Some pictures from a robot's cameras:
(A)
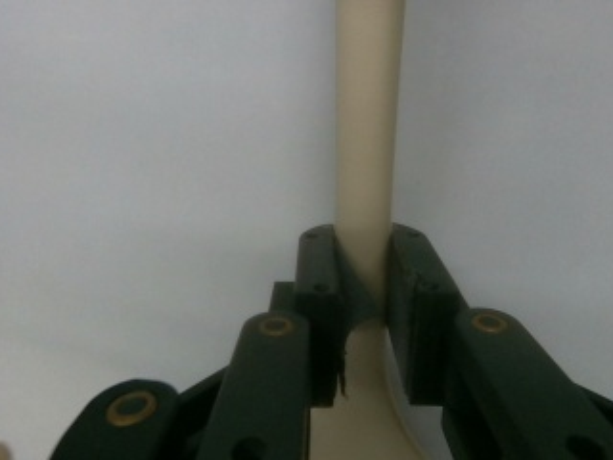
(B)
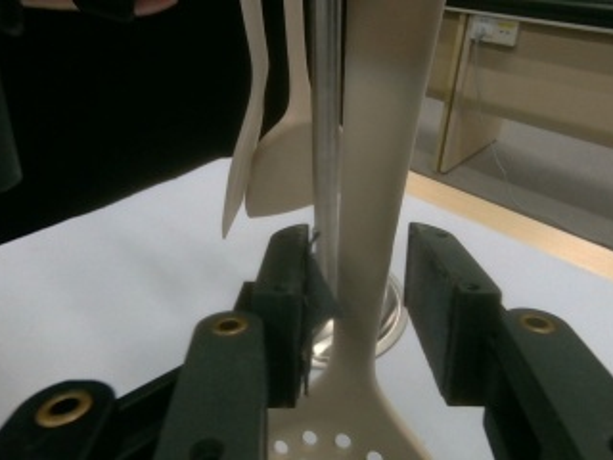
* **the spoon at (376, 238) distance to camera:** 99 mm
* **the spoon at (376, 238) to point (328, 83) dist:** 185 mm
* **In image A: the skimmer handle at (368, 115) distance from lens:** 76 mm
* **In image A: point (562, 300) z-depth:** 119 mm
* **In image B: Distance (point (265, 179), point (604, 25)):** 969 mm
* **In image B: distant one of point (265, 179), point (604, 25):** Point (604, 25)
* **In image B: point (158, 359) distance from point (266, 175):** 169 mm
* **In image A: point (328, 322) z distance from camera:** 75 mm
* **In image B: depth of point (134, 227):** 475 mm
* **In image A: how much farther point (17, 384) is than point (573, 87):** 37 mm
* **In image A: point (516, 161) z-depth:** 118 mm
